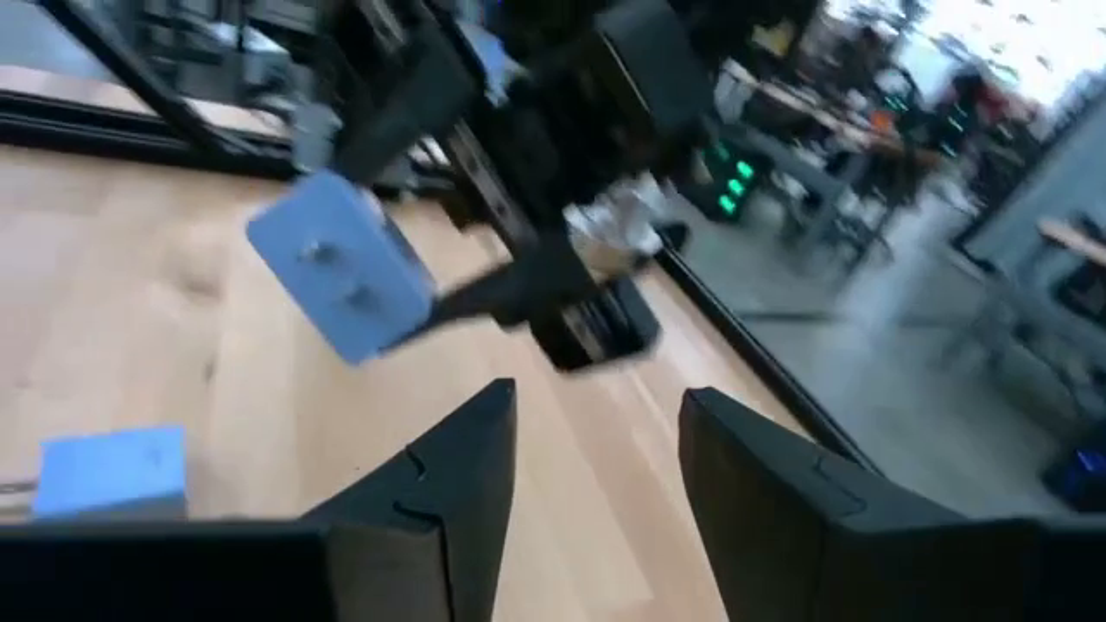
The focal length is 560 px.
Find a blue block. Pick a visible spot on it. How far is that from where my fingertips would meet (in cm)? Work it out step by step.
Where the fingertips would meet: pixel (604, 402), depth ~ 10.9 cm
Blue block: pixel (332, 247), depth ~ 14.3 cm
Ahead = object depth - fingertip depth = 14.3 - 10.9 = 3.4 cm
Right of the fingertips ~ -6.6 cm
Down from the fingertips ~ -3.3 cm
Distance = sqrt(ahead**2 + right**2 + down**2) = sqrt(3.4**2 + (-6.6)**2 + (-3.3)**2) = 8.1 cm
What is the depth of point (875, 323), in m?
3.09
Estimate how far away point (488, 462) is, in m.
0.08
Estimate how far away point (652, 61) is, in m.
0.19
